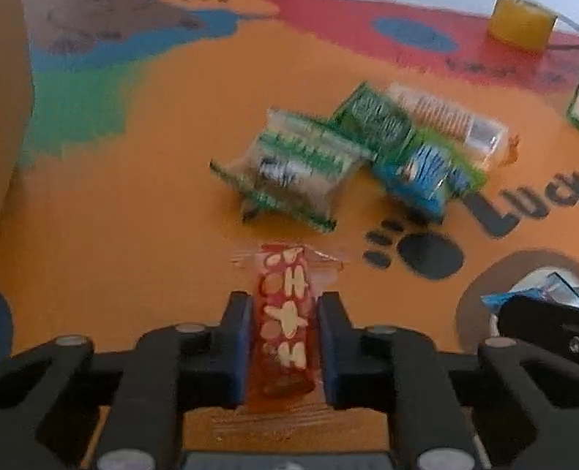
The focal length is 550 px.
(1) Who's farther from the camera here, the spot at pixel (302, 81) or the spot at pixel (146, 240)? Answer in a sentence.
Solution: The farther one is the spot at pixel (302, 81).
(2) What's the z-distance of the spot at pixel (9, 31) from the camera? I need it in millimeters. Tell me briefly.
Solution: Looks like 184 mm.
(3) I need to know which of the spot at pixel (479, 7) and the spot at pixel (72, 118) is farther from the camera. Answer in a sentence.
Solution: I think the spot at pixel (479, 7).
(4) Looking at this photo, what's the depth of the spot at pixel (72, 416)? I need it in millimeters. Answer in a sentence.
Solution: The spot at pixel (72, 416) sits about 82 mm away.
